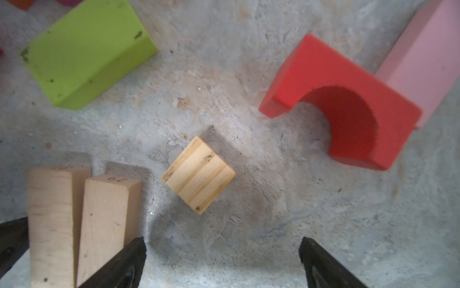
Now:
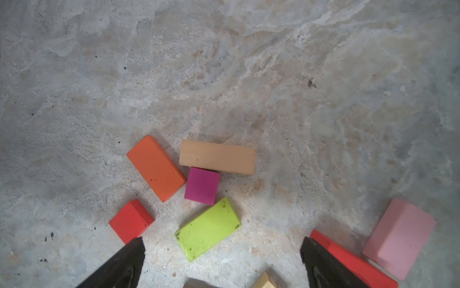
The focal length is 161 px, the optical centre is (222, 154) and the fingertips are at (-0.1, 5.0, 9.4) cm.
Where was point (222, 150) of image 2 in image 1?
out of view
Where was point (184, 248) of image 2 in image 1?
[40, 79]
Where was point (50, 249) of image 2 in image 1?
out of view
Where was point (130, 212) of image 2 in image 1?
out of view
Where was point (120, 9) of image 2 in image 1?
out of view
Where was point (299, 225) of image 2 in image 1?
[259, 58]
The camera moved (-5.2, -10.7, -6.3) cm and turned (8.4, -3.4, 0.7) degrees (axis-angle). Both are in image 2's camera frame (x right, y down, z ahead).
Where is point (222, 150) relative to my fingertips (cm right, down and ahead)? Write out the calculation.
In image 1: out of view, so can't triangulate
Depth by eye ≈ 15.9 cm
Right of the camera = (x − centre x) × depth / focal length = (222 − 222) × 15.9 / 161 = 0.0 cm
Down from the camera = (y − centre y) × depth / focal length = (150 − 154) × 15.9 / 161 = -0.4 cm
From the fingertips = (right, down, depth) − fingertips = (0.0, -0.4, 15.9) − (-0.1, 5.0, 9.4) = (0.1, -5.4, 6.5) cm
Is that point where the fingertips would close? no
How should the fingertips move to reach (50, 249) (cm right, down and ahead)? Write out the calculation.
In image 1: out of view, so can't triangulate
Depth by eye ≈ 17.8 cm
Right of the camera ≈ -19.1 cm
Down from the camera ≈ 9.7 cm
From the fingertips = (right, down, depth) − fingertips = (-19.1, 9.7, 17.8) − (-0.1, 5.0, 9.4) = (-19.0, 4.7, 8.4) cm
Is that point where the fingertips would close? no
